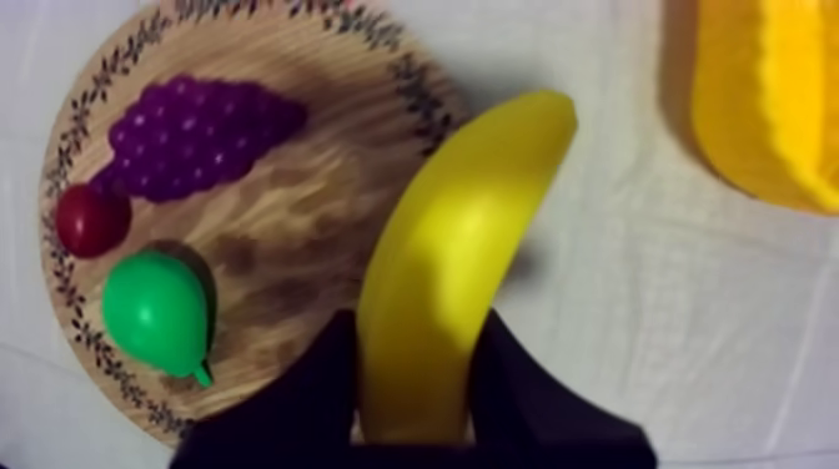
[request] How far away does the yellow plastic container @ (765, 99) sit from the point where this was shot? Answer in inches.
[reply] Looks like 6.5 inches.
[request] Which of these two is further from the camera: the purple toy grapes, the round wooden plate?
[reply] The round wooden plate is the farther one.
